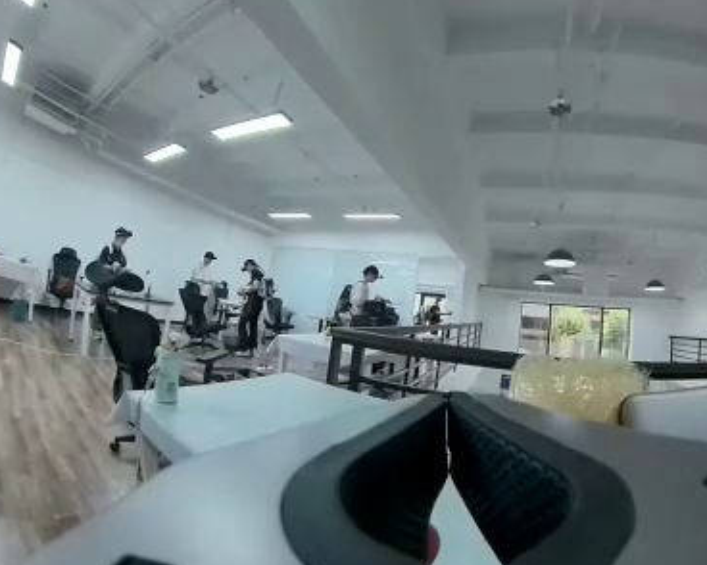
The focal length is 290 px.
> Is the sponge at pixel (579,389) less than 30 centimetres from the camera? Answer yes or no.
yes
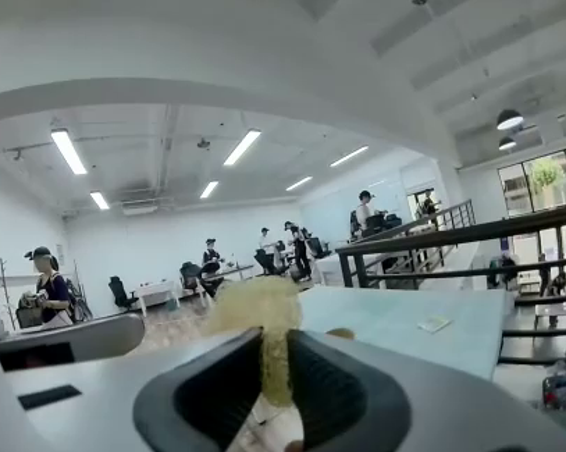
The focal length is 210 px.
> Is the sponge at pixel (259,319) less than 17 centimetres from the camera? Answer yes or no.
yes
